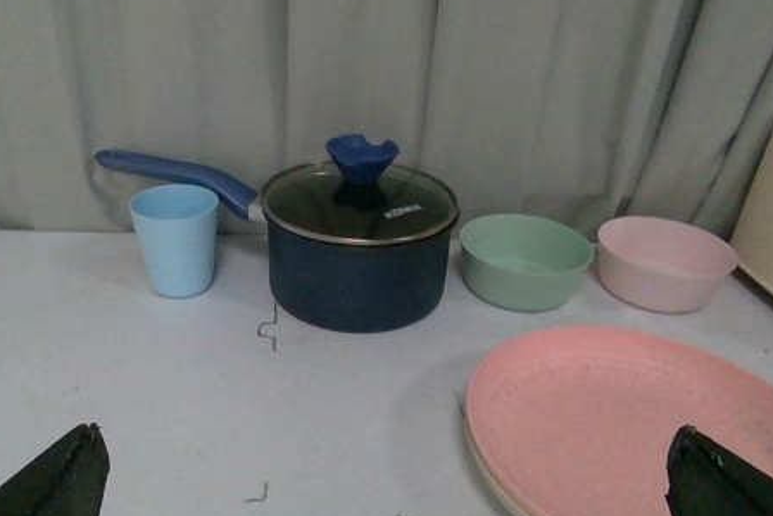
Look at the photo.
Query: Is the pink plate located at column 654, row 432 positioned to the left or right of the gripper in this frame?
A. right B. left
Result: A
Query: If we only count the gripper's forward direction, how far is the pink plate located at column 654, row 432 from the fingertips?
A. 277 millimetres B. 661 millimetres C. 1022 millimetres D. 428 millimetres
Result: A
